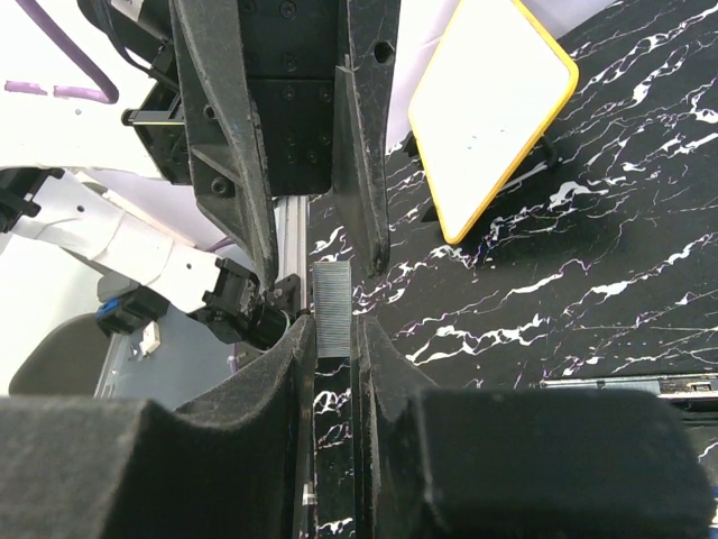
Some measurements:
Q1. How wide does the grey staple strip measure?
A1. 1.2 cm.

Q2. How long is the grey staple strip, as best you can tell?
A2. 3.2 cm.

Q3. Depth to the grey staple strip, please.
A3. 14.8 cm.

